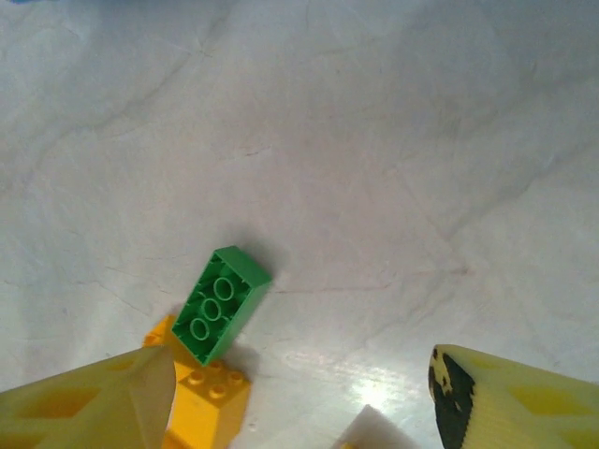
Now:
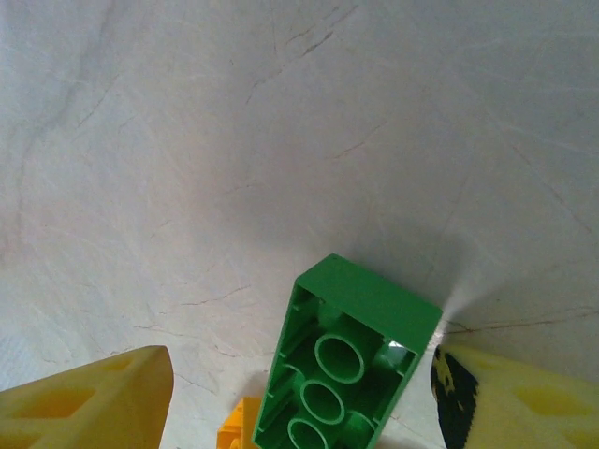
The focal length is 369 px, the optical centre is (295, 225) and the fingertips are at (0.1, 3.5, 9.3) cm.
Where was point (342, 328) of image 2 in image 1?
[228, 276]
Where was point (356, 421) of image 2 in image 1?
[222, 320]
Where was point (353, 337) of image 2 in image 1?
[231, 279]
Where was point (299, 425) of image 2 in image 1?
[197, 321]
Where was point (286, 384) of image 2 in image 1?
[196, 302]
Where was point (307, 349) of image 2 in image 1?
[210, 284]
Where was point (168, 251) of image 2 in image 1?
[146, 224]
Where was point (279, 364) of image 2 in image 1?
[195, 291]
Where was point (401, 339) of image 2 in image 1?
[248, 281]
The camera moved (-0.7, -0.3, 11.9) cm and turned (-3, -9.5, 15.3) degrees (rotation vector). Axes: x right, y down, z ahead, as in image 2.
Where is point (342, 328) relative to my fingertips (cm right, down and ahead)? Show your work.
In image 1: (228, 276)
Lens distortion: small
With the camera's turn undone = (228, 276) rotated by (3, 9.5, -15.3) degrees = (302, 264)
Shift in y = 264 - 328 = -64 px
Pixels from centre = 264 - 225 = 39 px
Depth = (focal length * move down - pixels from centre * move ahead) / shift = (369 * (-0.3) - 39 * 11.9) / (-64) = (-110.7 - 464.1) / (-64) = -574.8 / (-64) = 9.0 cm
Right of the camera = (x - centre x) * depth / focal length = (342 - 295) * 9.0 / 369 = 1.1 cm
Down from the camera = (y - centre y) * depth / focal length = (328 - 225) * 9.0 / 369 = 2.5 cm
Offset = (right, down, depth) - fingertips = (1.1, 2.5, 9.0) - (0.1, 3.5, 9.3) = (1.0, -1.0, -0.3) cm
If I closed now, would that point be between the fingertips? maybe
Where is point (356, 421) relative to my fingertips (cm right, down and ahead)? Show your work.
In image 1: (222, 320)
Lens distortion: small
With the camera's turn undone = (222, 320) rotated by (3, 9.5, -15.3) degrees = (308, 306)
Shift in y = 306 - 421 = -115 px
Pixels from centre = 306 - 225 = 81 px
Depth = (focal length * move down - pixels from centre * move ahead) / shift = (369 * (-0.3) - 81 * 11.9) / (-115) = (-110.7 - 963.9) / (-115) = -1074.6 / (-115) = 9.3 cm
Right of the camera = (x - centre x) * depth / focal length = (356 - 295) * 9.3 / 369 = 1.5 cm
Down from the camera = (y - centre y) * depth / focal length = (421 - 225) * 9.3 / 369 = 4.9 cm
Offset = (right, down, depth) - fingertips = (1.5, 4.9, 9.3) - (0.1, 3.5, 9.3) = (1.4, 1.4, 0.0) cm
If I closed now, would that point be between the fingertips? maybe
